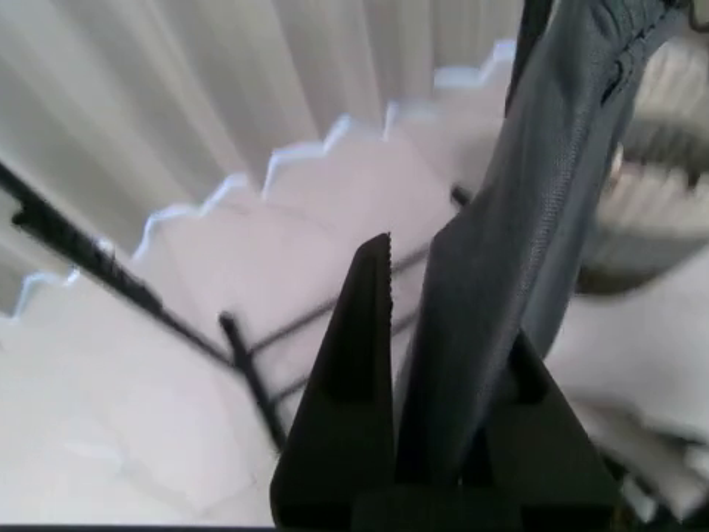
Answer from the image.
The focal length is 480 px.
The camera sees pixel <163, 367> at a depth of 1.22 meters.
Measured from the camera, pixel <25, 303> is 1.36 meters away.
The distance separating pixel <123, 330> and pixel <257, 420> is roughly 0.46 meters.
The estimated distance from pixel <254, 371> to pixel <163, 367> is 0.25 meters.
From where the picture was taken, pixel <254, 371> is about 1.16 meters away.
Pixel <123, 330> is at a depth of 1.28 meters.
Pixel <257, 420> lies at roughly 1.12 meters from the camera.
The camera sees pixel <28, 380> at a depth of 1.25 meters.
